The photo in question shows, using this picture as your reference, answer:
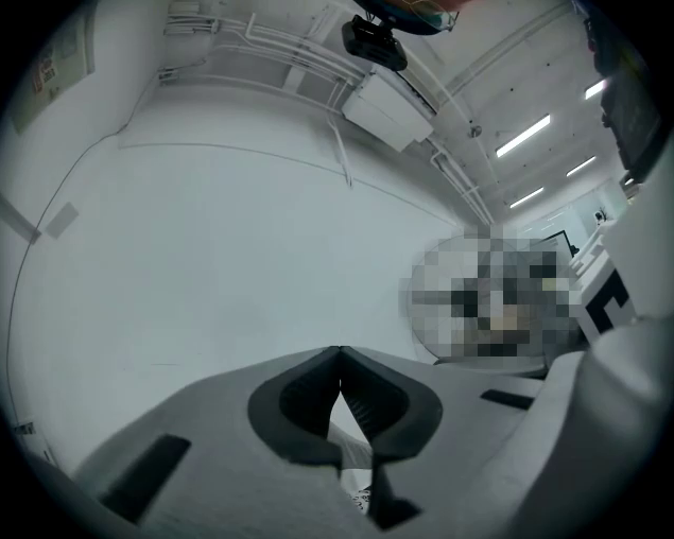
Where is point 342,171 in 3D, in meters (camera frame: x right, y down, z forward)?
(0.042, -0.798, 1.175)

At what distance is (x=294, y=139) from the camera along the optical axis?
1.032 meters

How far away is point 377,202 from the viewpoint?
50.76 inches

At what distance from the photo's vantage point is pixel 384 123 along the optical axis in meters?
1.311

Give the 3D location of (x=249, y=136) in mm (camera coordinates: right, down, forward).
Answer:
(-596, -910, 821)

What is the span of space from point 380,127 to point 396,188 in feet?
2.319

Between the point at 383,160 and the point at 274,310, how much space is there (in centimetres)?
209.1

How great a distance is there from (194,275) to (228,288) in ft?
0.472

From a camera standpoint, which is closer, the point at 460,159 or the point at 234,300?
the point at 234,300

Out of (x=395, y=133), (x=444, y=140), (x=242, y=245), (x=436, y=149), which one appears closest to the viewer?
(x=242, y=245)

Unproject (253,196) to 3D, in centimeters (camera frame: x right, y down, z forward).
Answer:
(-42.7, -37.0, 71.8)

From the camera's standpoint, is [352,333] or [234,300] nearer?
[234,300]

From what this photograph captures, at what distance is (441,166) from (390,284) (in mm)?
2196

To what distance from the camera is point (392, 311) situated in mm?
956

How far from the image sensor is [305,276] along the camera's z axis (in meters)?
0.736

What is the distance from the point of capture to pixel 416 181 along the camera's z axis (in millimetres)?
2122

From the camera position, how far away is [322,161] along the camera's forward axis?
1091mm

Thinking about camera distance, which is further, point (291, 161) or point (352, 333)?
point (291, 161)

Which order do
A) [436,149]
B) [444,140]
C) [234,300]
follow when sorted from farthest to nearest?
[444,140] → [436,149] → [234,300]

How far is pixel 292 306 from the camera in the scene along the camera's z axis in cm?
66.1

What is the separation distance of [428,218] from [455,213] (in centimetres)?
181.4

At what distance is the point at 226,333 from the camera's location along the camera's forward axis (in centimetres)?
49.6

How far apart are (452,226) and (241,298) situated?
10.249ft
